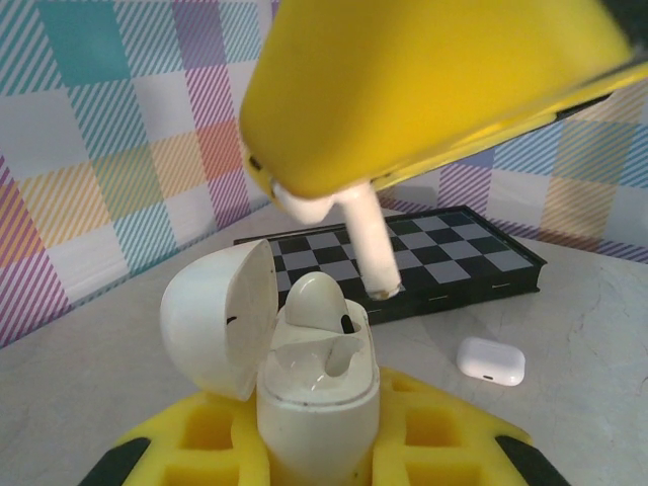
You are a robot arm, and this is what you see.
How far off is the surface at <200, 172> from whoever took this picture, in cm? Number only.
66
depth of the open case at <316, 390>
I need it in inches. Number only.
2
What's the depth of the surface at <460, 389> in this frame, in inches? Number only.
14
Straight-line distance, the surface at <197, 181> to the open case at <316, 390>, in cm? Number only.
64
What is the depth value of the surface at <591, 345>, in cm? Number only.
40
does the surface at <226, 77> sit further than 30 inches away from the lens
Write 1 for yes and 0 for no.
0
